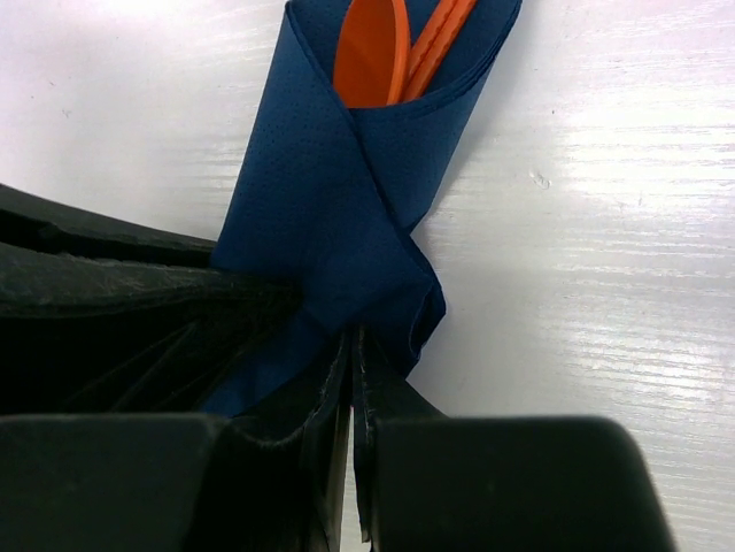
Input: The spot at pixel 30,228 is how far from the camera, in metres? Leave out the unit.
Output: 0.093
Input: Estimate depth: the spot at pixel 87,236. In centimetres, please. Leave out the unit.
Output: 10.1
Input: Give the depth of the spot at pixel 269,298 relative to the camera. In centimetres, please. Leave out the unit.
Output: 13.3
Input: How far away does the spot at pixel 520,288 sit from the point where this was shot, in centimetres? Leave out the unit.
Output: 13.6
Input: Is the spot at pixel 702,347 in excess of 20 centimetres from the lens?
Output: No.
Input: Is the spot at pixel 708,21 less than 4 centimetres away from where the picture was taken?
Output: No.
